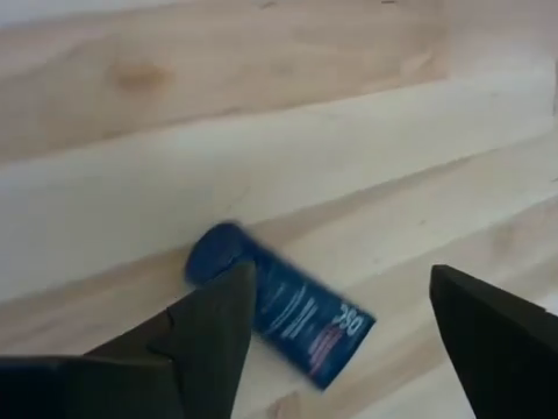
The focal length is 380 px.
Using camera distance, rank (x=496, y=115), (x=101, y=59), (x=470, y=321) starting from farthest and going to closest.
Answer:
(x=496, y=115) > (x=101, y=59) > (x=470, y=321)

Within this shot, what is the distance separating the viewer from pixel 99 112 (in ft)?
0.45

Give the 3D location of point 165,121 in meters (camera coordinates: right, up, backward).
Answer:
(-0.042, 0.033, -0.145)

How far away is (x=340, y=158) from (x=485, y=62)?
0.10 meters

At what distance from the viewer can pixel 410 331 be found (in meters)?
0.22

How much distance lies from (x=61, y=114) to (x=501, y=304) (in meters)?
0.14

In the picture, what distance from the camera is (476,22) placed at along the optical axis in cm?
18.9

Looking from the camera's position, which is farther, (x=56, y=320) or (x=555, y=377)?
(x=56, y=320)

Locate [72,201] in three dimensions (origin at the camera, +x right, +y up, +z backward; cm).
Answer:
(-7.3, 0.3, -13.9)

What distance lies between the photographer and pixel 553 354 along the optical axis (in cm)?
5.6

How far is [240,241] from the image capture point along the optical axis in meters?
0.14

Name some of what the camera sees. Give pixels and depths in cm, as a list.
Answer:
- dark blue tube [284,309]: 15.5 cm

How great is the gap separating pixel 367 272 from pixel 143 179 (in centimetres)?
11.8

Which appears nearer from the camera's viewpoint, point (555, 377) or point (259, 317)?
point (555, 377)

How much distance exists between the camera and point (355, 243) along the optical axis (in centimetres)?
18.9

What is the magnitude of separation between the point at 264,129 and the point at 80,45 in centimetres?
7.0

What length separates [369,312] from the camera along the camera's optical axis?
201 mm

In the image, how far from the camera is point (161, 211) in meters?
0.15
